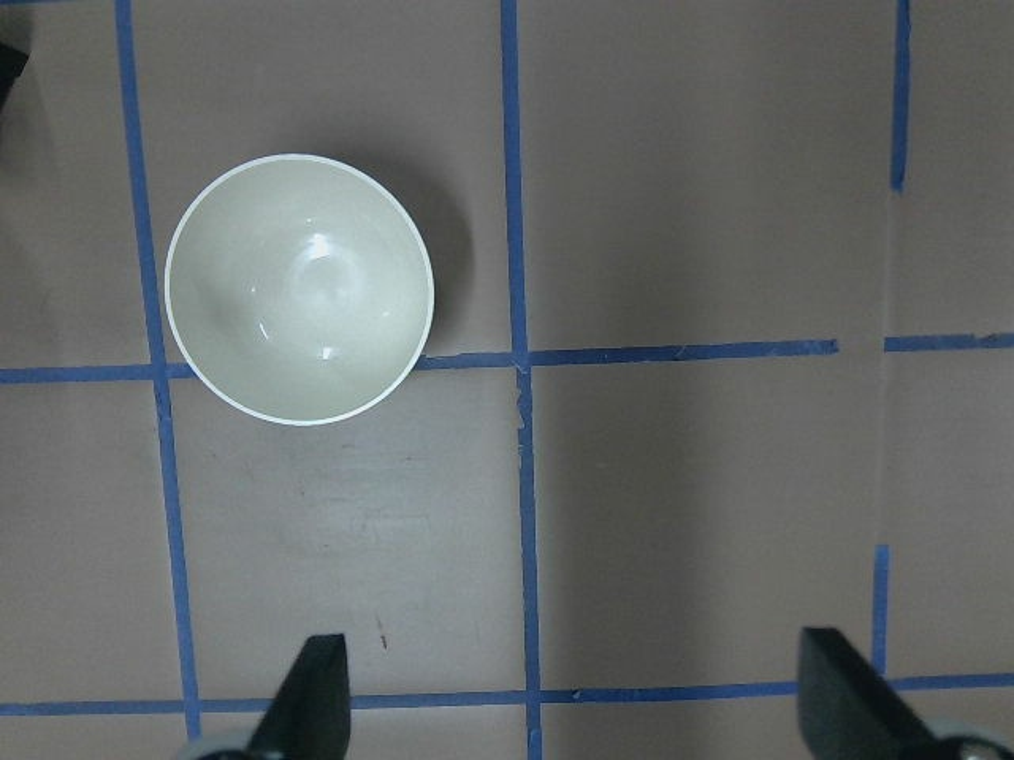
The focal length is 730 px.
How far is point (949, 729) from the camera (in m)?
0.518
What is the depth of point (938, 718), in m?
0.516
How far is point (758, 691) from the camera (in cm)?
51.5
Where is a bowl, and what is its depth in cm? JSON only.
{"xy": [301, 276], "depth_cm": 47.6}
